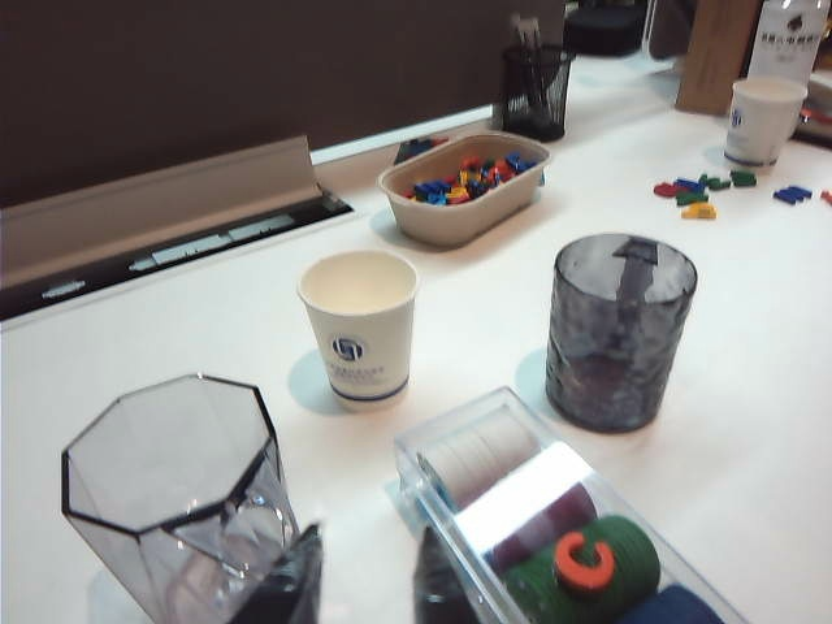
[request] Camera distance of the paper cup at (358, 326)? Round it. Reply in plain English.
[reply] Depth: 13in.
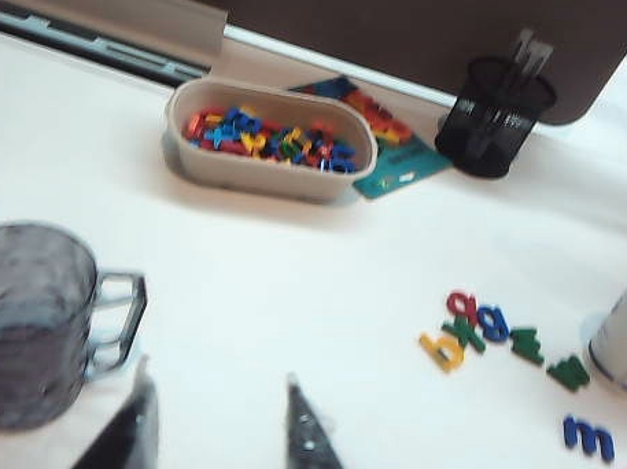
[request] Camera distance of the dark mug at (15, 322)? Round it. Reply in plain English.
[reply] Depth: 15in.
